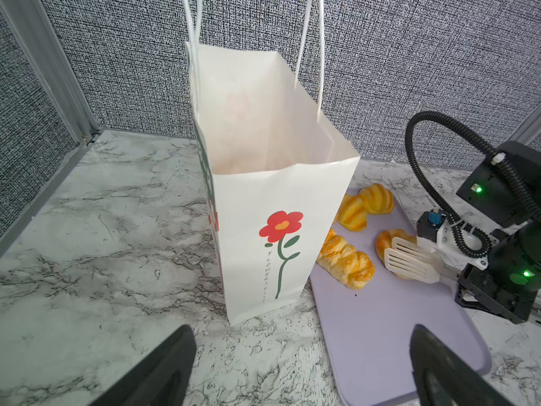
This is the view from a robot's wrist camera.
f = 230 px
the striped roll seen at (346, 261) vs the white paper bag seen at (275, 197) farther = The striped roll
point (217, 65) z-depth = 27.3 centimetres
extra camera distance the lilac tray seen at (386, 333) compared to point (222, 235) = 15.2 centimetres
